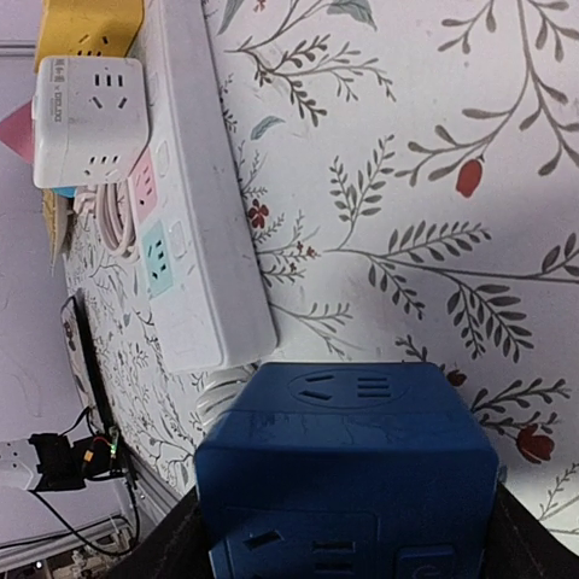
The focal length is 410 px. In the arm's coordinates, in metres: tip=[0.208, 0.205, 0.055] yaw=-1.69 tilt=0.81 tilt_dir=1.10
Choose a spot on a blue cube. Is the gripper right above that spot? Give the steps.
Blue cube: pixel (346, 458)
Going straight down, the gripper lands at: (346, 498)
Error right in the picture ≈ 0.011 m
Error up in the picture ≈ 0.024 m
Picture right, in the arm's axes = (cos(yaw), sin(yaw)) = (cos(-1.69), sin(-1.69)) = (-0.119, -0.993)
Picture up, in the arm's axes = (-sin(yaw), cos(yaw)) = (0.993, -0.119)
Move = error right × picture right + error up × picture up = 0.011 × (-0.119, -0.993) + 0.024 × (0.993, -0.119) = (0.023, -0.014) m
Target = tip + move = (0.208, 0.205) + (0.023, -0.014) = (0.231, 0.191) m
Length of the move = √(0.023² + (-0.014)²) = 0.027 m
Lined up (within 0.02 m)? 0.027 ≥ 0.02, so no
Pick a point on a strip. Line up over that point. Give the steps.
Strip: pixel (200, 229)
Going straight down, the gripper lands at: (346, 498)
Error right in the picture ≈ -0.101 m
Error up in the picture ≈ 0.064 m
Picture right, in the arm's axes = (cos(yaw), sin(yaw)) = (cos(-1.69), sin(-1.69)) = (-0.119, -0.993)
Picture up, in the arm's axes = (-sin(yaw), cos(yaw)) = (0.993, -0.119)
Move = error right × picture right + error up × picture up = -0.101 × (-0.119, -0.993) + 0.064 × (0.993, -0.119) = (0.076, 0.093) m
Target = tip + move = (0.208, 0.205) + (0.076, 0.093) = (0.284, 0.298) m
Length of the move = √(0.076² + 0.093²) = 0.120 m
Already lined up (within 0.02 m)? 0.120 ≥ 0.02, so no
